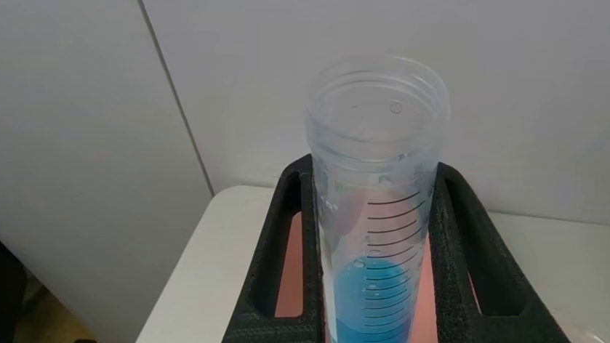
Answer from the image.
| estimated depth of the surface at [283, 324] | 7.7 cm. |
| the surface at [520, 319] depth (from camera) | 7.4 cm. |
| nearer the camera, the surface at [248, 305] or the surface at [177, 175] | The surface at [248, 305]. |
| viewer distance to the surface at [48, 320] | 125.1 cm. |
| estimated depth of the surface at [16, 13] | 40.1 cm. |
